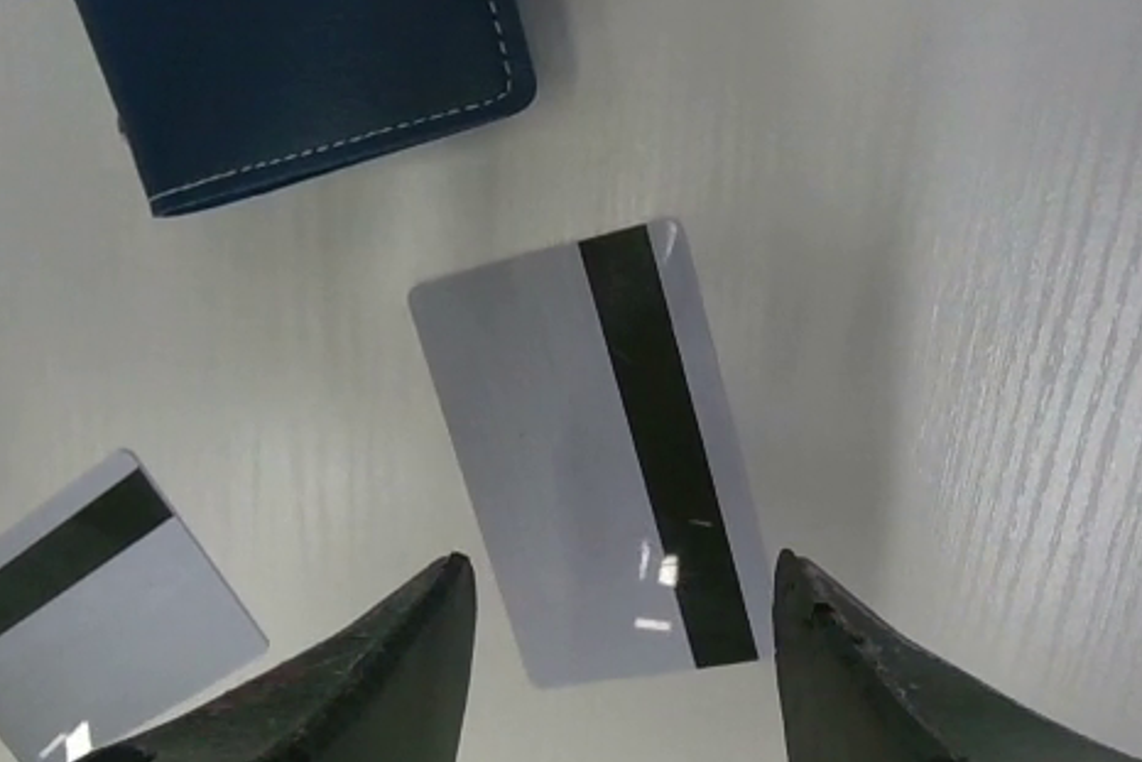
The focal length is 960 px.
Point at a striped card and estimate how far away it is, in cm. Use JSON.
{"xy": [574, 358], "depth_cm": 17.7}
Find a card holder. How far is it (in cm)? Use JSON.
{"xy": [295, 15], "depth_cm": 15.3}
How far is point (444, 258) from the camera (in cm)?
17.6
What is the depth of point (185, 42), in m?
0.158
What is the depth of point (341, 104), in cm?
15.6
